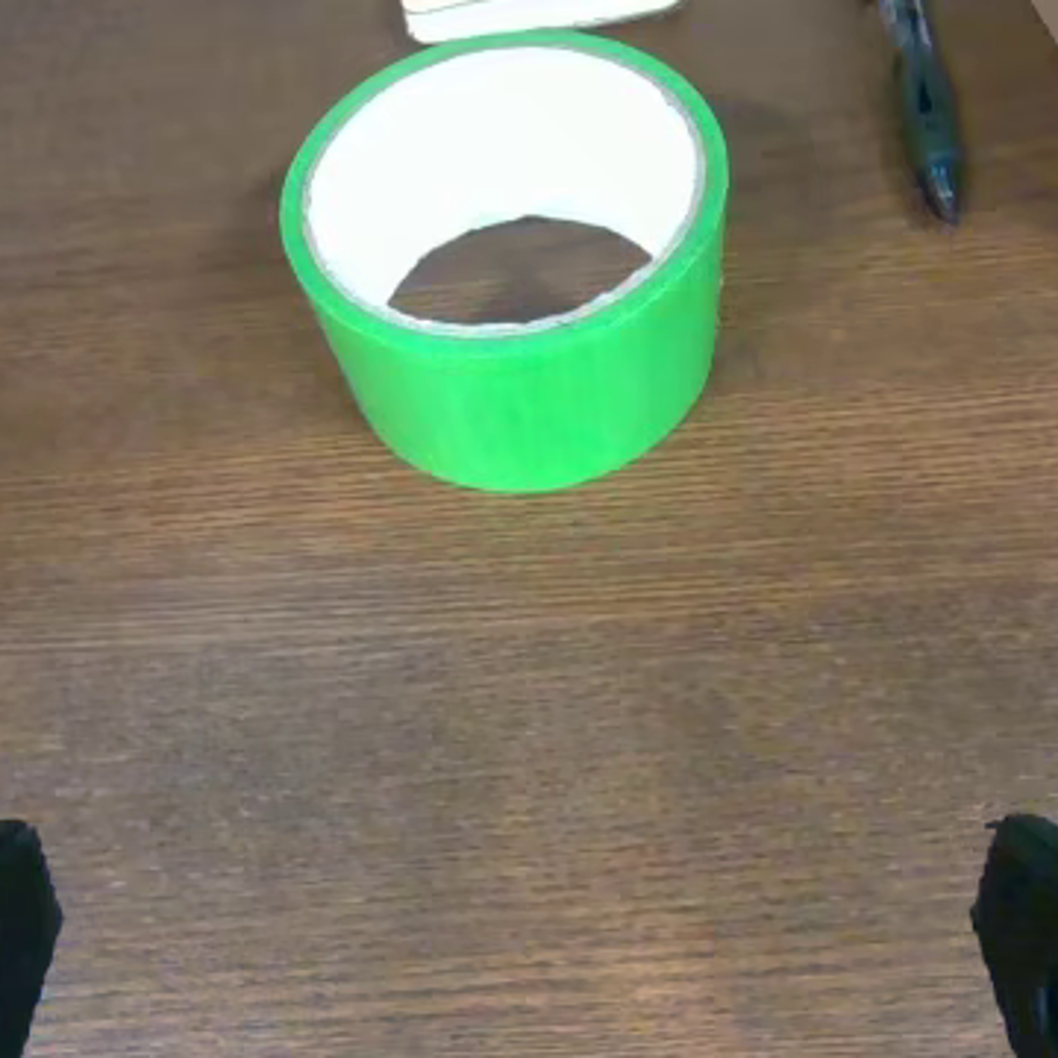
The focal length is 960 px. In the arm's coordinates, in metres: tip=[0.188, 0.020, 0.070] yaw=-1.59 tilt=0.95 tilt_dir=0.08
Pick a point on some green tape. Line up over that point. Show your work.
Green tape: at (515, 409)
Going straight down, the gripper lands at: (582, 940)
Gap right in the picture ≈ -0.009 m
Gap up in the picture ≈ 0.092 m
Picture right, in the arm's axes = (cos(yaw), sin(yaw)) = (cos(-1.59), sin(-1.59)) = (-0.019, -1.000)
Picture up, in the arm's axes = (-sin(yaw), cos(yaw)) = (1.000, -0.019)
Move = gap right × picture right + gap up × picture up = -0.009 × (-0.019, -1.000) + 0.092 × (1.000, -0.019) = (0.092, 0.007) m
New position = tip + move = (0.188, 0.020) + (0.092, 0.007) = (0.280, 0.027) m
Distance to move = √(0.092² + 0.007²) = 0.092 m
Lined up before the move (within 0.02 m)? 0.092 ≥ 0.02, so no
